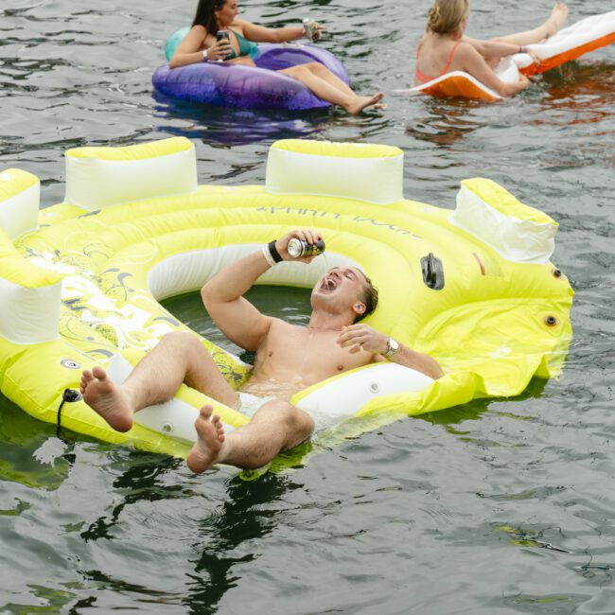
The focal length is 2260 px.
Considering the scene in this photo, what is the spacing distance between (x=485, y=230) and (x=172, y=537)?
4.86 meters

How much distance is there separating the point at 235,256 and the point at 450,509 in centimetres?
438

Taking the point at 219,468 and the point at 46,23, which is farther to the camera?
the point at 46,23

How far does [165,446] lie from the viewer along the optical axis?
9.70 m

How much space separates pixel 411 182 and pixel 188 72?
2809mm

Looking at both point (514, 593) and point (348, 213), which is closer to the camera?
point (514, 593)

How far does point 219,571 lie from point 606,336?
15.1 feet

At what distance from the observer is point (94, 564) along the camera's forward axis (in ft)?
27.4

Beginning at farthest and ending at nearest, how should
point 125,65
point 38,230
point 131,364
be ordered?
point 125,65 > point 38,230 > point 131,364

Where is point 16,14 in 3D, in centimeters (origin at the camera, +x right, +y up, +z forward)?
(-301, 303, 2339)

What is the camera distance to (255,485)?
9.35m

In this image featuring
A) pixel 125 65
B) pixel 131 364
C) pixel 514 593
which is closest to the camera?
pixel 514 593

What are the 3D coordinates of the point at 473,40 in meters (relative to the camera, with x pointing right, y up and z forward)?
(1.45, 2.34, 19.80)

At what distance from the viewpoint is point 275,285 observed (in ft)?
44.9

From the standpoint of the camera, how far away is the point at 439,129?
1850 cm

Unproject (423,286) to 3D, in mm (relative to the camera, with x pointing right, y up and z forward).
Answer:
(629, 116, 12266)

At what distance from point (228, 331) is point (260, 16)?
42.7 ft

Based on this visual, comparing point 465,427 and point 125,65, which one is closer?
point 465,427

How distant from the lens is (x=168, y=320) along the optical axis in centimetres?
1150

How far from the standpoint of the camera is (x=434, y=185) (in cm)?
1652

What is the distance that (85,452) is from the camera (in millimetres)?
9742

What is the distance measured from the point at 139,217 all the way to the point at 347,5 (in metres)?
11.9

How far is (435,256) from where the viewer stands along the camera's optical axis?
12672 millimetres
